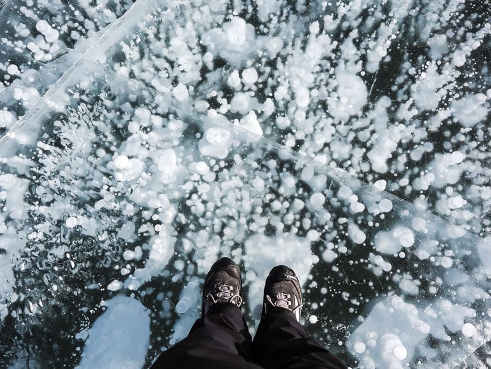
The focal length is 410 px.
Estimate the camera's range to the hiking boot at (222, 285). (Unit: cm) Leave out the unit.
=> 124.4
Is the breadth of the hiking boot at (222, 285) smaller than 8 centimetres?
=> no
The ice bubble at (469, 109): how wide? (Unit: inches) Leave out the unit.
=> 4.9
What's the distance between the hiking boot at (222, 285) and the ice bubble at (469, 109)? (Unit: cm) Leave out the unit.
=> 103.1
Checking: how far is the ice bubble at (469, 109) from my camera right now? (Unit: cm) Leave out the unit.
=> 141.5
